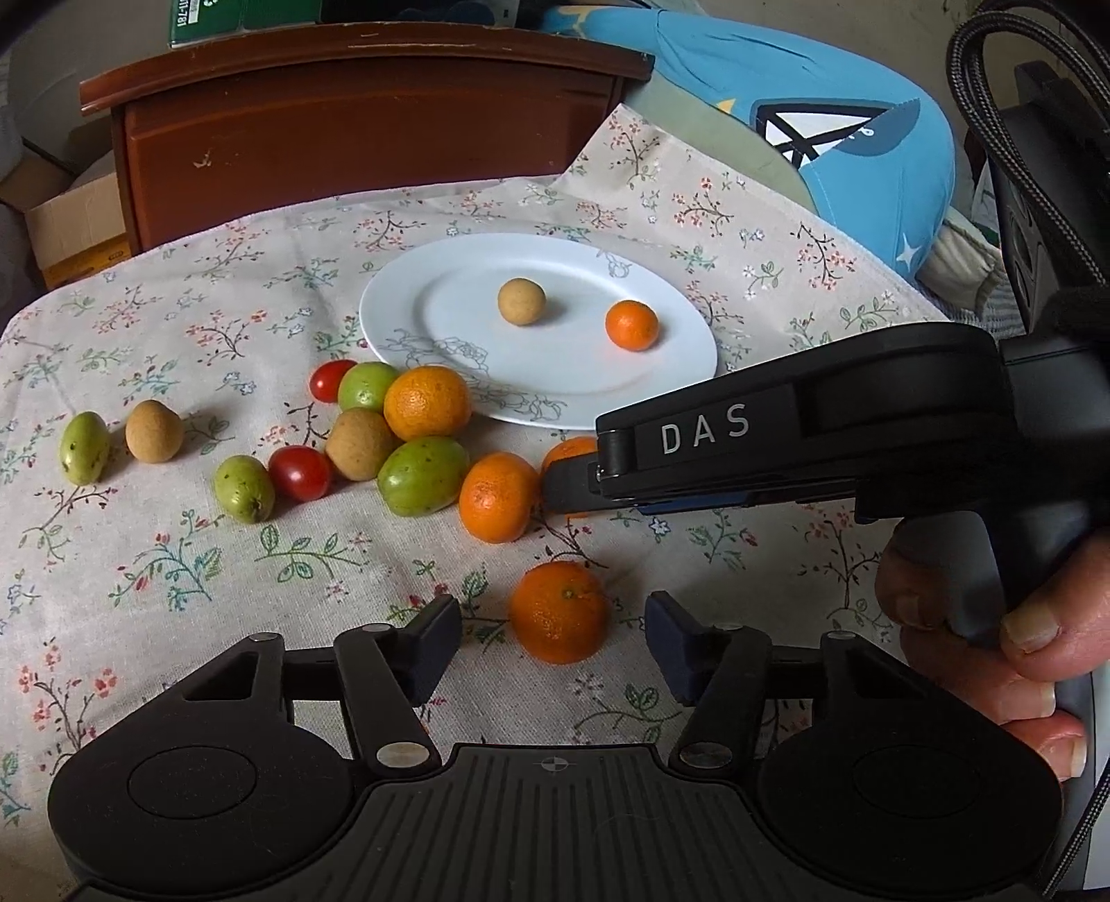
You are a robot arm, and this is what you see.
Which would a vertical shutter slit moving right-to-left across the frame expose last, the large orange seen at 556,606 or the red tomato seen at 298,471? Answer: The red tomato
Moving the red tomato seen at 298,471 only sideways to close the gap with the large orange seen at 556,606, does it go right or left? Answer: Right
